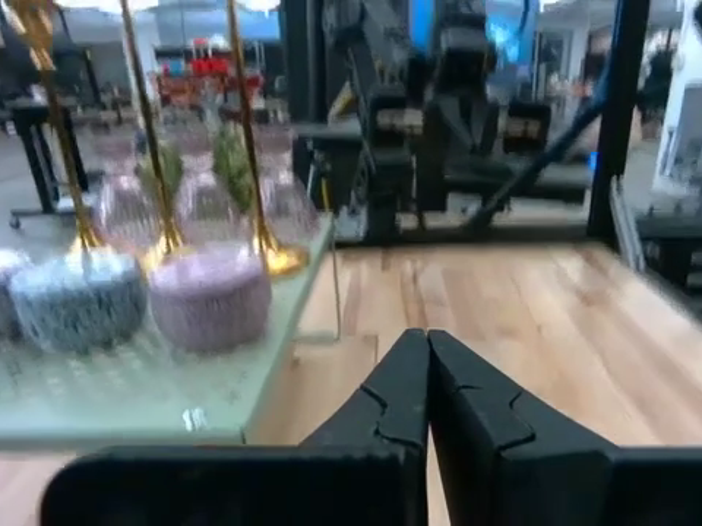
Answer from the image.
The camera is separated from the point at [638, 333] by 0.496 metres.
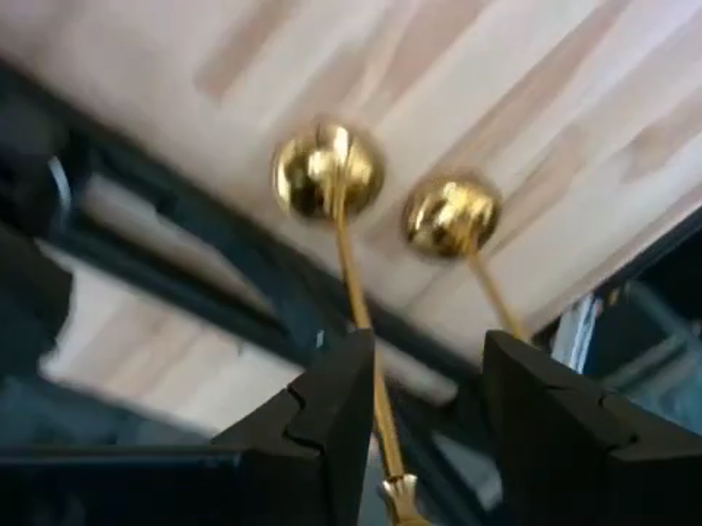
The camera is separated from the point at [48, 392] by 0.339 metres.
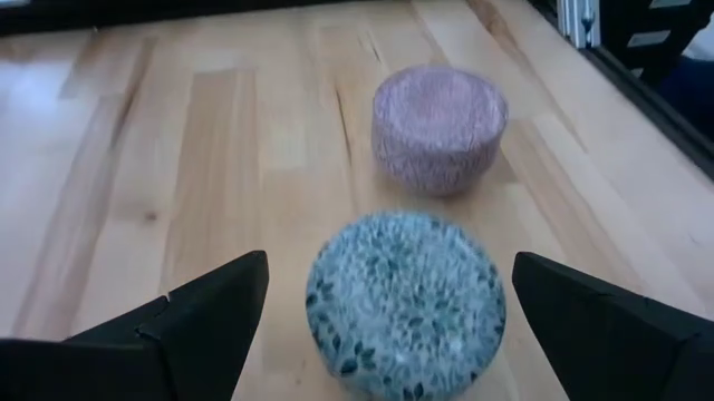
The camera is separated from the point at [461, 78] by 0.191 metres.
